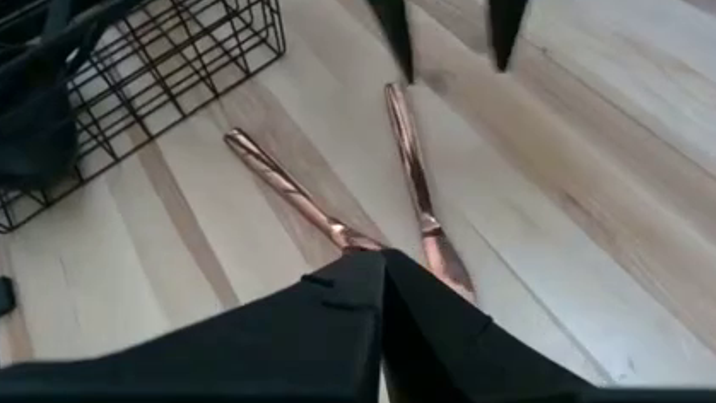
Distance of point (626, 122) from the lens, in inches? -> 13.4
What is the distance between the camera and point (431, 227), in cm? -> 32.4
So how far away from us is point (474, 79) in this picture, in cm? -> 37.7
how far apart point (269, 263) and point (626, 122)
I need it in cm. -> 23.1
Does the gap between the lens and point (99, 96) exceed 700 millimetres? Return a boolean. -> false
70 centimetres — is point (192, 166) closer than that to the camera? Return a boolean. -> true
